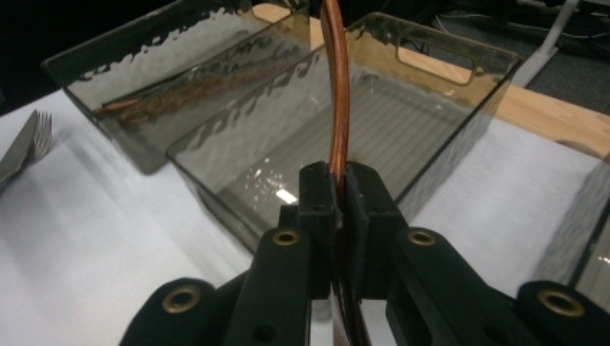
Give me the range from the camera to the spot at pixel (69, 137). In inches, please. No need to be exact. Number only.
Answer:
14
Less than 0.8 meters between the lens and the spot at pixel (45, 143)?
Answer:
Yes.
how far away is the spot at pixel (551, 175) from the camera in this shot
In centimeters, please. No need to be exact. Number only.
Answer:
27
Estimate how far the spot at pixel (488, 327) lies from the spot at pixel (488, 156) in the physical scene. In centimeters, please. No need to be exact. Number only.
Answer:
28
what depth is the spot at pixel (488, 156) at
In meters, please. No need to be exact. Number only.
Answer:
0.29
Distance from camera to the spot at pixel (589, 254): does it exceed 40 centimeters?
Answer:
No.
